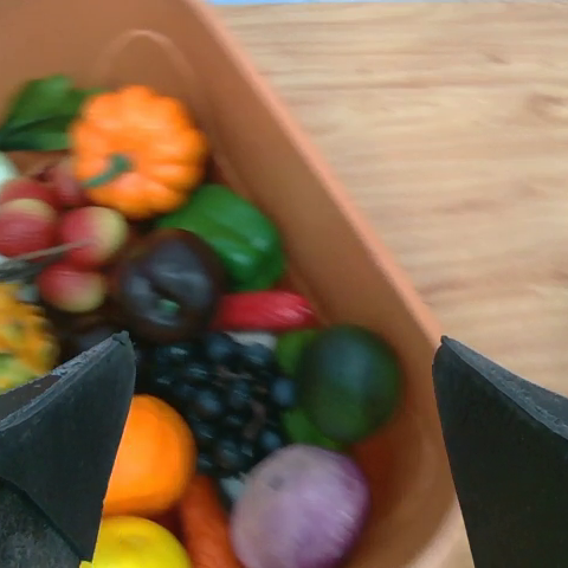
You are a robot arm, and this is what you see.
### Which of the green pepper at (219, 215) or the dark green round fruit at (348, 366) could be slid left, as the camera sees it, without getting any closer to the other?
The green pepper

### With x increasing toward the image's left edge, which of the dark green round fruit at (348, 366) or the green pepper at (219, 215) has the smaller x?
The dark green round fruit

